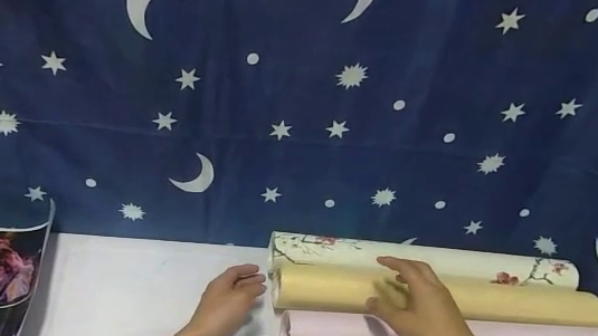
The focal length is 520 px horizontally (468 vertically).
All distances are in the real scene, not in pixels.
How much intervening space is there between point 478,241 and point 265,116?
1.306 feet

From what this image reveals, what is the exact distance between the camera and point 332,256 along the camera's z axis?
70.6 centimetres

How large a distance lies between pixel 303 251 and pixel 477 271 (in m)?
0.26

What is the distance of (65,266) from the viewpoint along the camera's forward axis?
0.66 m

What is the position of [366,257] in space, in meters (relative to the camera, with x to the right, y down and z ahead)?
(0.090, 0.132, 0.707)

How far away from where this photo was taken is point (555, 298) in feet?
2.42

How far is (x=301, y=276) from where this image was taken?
660 millimetres

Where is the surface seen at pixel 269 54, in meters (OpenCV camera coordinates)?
(-0.036, -0.142, 0.636)

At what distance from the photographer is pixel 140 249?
2.388 ft

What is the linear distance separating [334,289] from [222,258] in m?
0.19

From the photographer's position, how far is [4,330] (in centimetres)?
53.1

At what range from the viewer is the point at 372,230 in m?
0.81

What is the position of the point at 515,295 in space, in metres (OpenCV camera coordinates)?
(0.288, 0.191, 0.729)

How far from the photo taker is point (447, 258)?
784mm

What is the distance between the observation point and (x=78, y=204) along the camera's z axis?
2.268 ft
